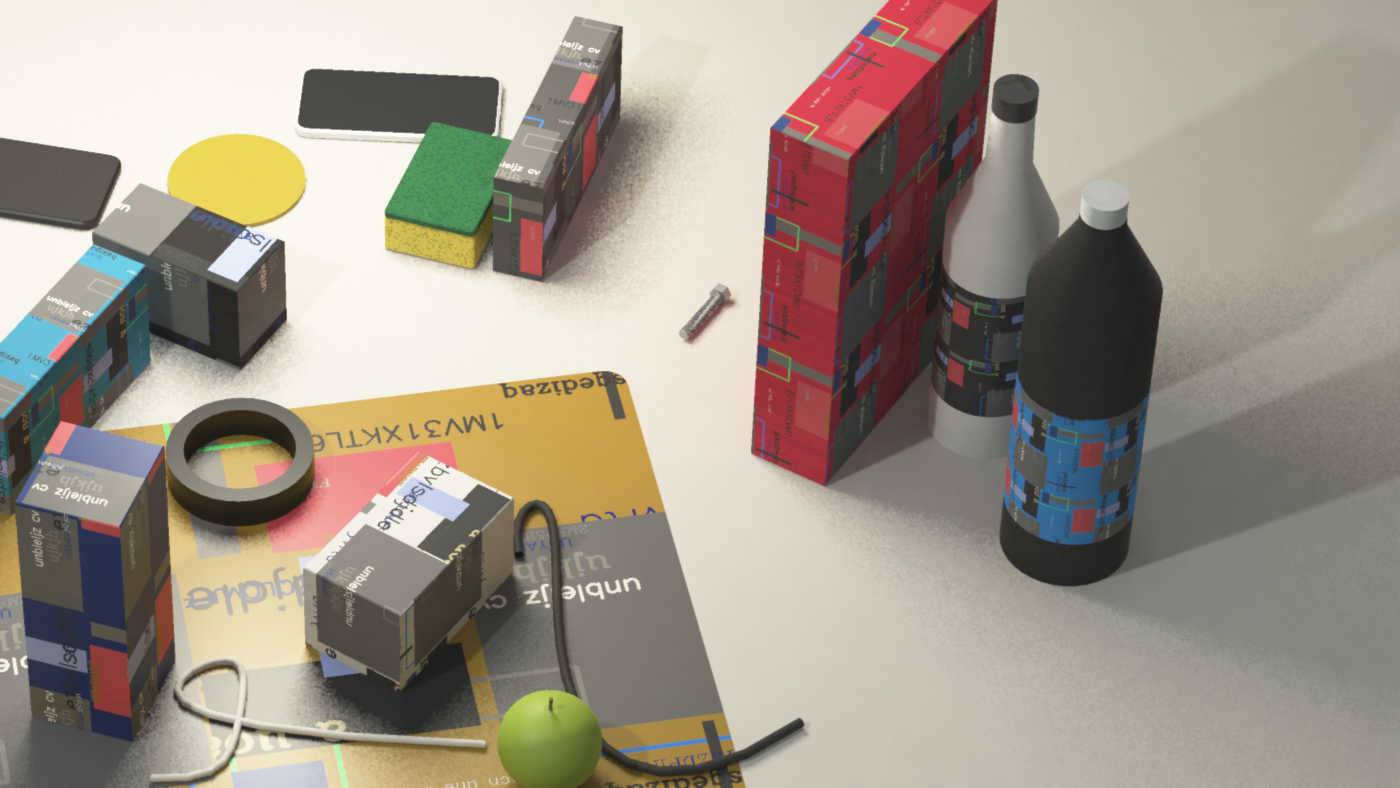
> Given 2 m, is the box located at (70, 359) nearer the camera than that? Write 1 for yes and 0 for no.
0
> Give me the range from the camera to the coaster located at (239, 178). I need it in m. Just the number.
3.69
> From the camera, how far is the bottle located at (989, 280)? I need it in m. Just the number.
3.40
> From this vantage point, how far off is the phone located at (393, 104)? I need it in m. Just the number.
3.74
